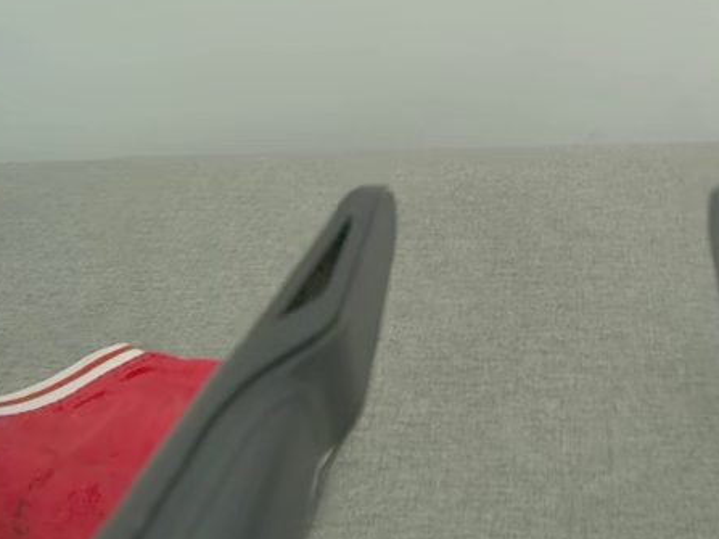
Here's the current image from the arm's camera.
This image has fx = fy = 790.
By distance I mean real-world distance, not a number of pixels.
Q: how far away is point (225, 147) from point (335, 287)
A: 65.7 cm
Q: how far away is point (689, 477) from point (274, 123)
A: 52.0 cm
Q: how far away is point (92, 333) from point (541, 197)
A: 22.2 cm
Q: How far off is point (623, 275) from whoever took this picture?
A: 34.5 cm
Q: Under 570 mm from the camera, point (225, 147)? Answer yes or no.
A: no
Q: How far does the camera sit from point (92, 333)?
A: 38.7 cm
